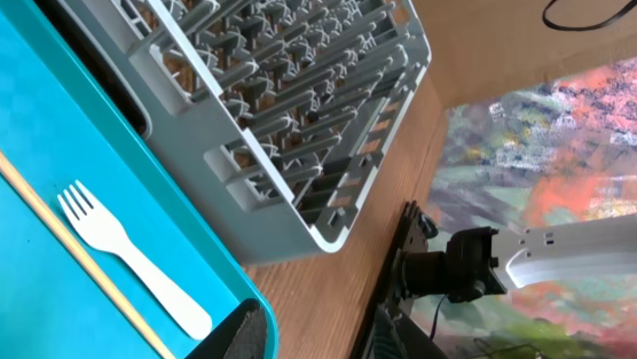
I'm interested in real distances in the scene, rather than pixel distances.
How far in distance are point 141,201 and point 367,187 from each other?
0.690 feet

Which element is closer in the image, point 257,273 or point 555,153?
point 257,273

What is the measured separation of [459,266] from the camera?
0.477 metres

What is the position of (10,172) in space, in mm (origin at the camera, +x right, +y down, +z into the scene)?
(-193, -4, 232)

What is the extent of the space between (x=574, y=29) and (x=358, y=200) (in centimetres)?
68.6

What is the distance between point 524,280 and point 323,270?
0.804 ft

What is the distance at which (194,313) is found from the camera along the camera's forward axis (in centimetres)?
30.7

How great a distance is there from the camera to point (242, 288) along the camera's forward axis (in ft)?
1.141

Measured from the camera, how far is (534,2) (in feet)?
2.508

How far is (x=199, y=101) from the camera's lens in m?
0.262

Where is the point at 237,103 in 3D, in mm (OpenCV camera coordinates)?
(-78, -73, 362)

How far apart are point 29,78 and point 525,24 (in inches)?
34.47

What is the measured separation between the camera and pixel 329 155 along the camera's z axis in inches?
19.10

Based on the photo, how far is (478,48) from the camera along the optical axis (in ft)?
2.813

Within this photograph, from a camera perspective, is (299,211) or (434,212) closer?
(299,211)

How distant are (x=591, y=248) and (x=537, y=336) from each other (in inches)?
41.35

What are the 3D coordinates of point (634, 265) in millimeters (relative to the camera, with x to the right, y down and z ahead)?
(329, 90, 381)

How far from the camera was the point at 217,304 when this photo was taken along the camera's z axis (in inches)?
13.09

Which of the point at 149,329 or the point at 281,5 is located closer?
the point at 149,329

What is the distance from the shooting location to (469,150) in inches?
40.46

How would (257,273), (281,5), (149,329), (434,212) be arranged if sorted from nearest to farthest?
(149,329) < (257,273) < (281,5) < (434,212)

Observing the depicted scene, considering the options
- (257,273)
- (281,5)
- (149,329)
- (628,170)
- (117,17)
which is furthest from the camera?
(628,170)

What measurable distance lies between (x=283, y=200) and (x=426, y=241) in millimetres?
437
